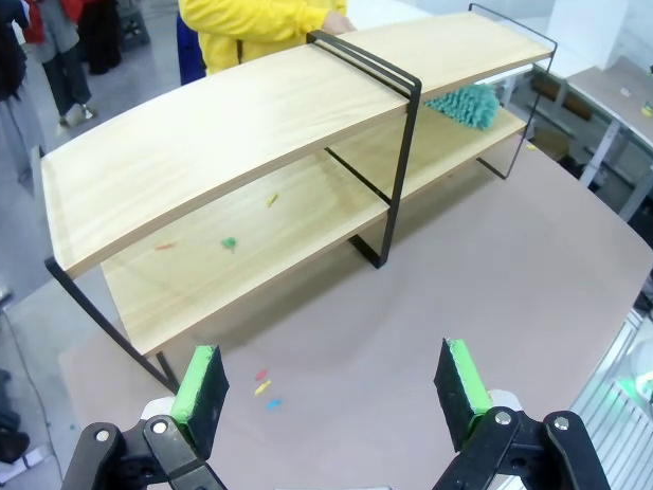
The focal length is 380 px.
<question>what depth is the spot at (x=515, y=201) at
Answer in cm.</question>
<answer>Estimated at 78.9 centimetres.</answer>
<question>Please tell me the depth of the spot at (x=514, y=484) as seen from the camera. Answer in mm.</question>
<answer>452 millimetres.</answer>
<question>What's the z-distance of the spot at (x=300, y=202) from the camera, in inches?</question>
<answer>That's 22.0 inches.</answer>
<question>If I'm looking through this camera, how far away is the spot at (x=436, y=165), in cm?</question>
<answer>The depth is 61.1 centimetres.</answer>
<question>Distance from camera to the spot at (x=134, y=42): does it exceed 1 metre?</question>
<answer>yes</answer>
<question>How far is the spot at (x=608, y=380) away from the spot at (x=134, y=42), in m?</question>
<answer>Somewhere around 4.183 metres.</answer>
